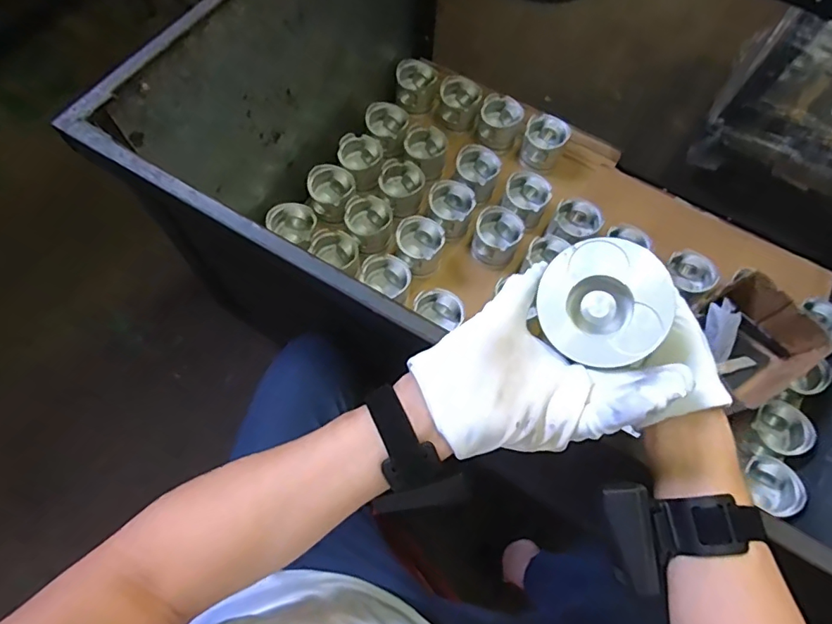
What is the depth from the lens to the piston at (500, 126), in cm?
111.9
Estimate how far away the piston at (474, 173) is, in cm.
106.8
